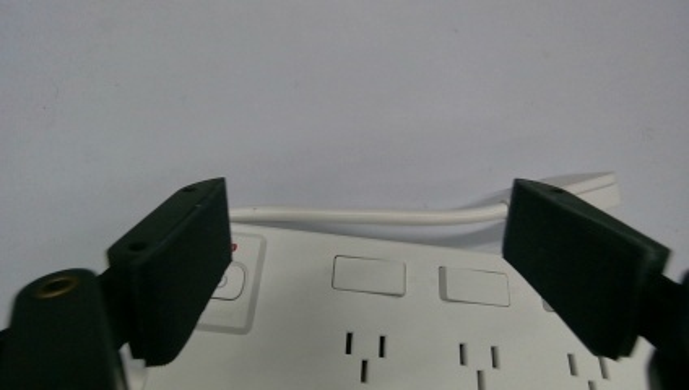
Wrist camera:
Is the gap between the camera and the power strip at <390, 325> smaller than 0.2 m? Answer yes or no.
yes
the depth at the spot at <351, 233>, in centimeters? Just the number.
17.6
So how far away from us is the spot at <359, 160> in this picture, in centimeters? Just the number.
19.5
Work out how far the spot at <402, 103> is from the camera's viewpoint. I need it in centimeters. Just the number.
21.5
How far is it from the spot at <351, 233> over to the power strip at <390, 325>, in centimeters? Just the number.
5.3
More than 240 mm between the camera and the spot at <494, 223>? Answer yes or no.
no
